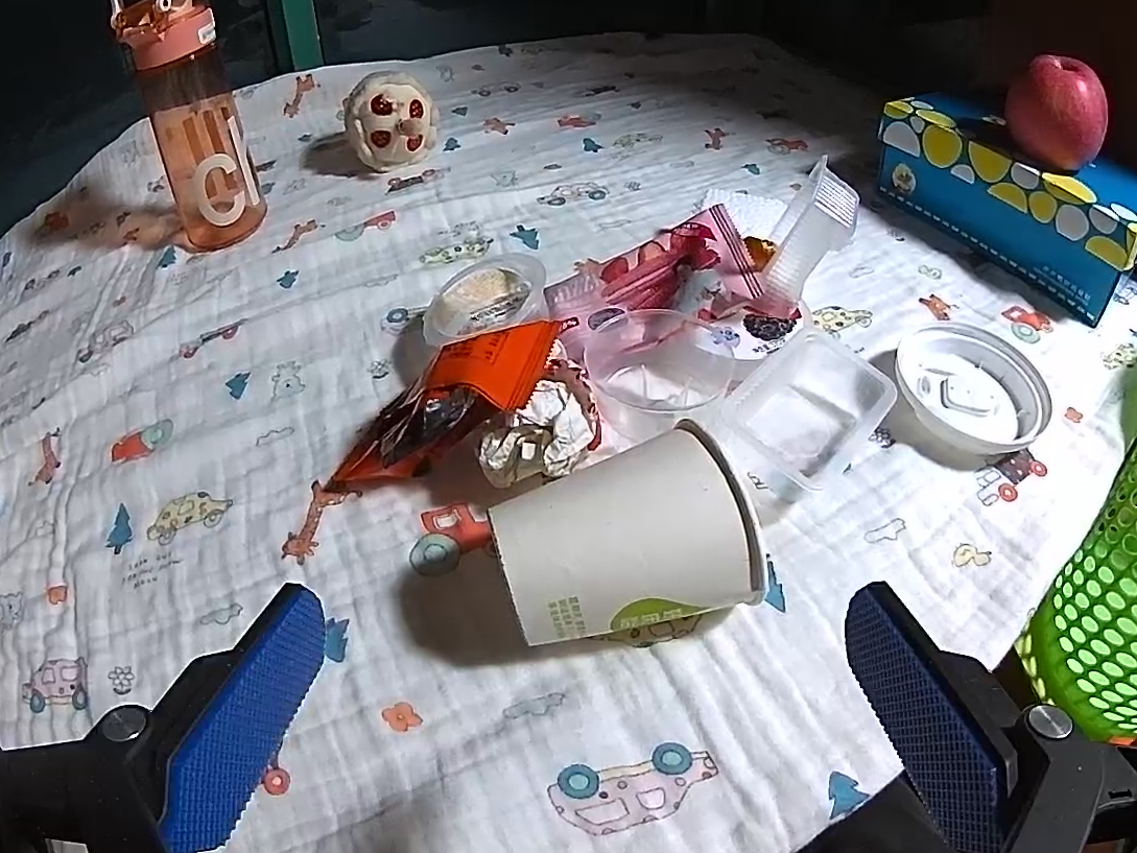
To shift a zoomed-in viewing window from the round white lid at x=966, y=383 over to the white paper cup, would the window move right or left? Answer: Left
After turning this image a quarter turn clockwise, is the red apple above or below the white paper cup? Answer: Below
